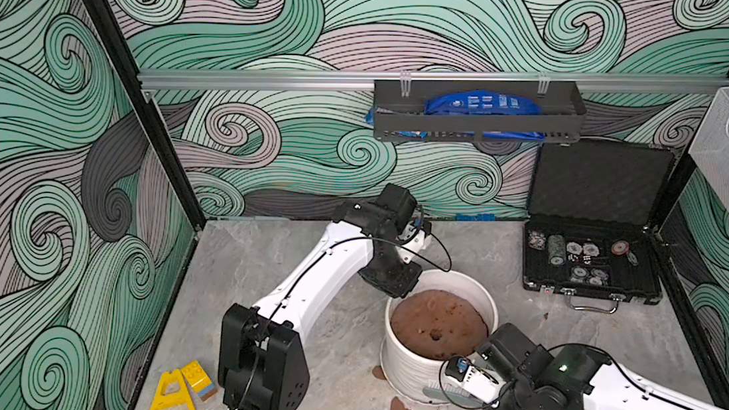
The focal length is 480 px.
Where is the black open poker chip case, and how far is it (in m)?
(593, 201), 1.152 m
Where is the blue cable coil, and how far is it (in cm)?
(475, 104), 93.9 cm
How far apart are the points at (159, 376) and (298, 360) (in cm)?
54.9
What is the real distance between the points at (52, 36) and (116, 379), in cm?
60.9
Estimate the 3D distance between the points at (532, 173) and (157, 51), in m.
0.83
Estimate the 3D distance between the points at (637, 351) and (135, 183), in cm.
109.5
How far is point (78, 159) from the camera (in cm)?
82.6
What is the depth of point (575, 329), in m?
1.04
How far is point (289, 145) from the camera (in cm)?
111.4
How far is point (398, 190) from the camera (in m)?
0.75
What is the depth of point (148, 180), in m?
1.04
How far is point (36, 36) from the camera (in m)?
0.73
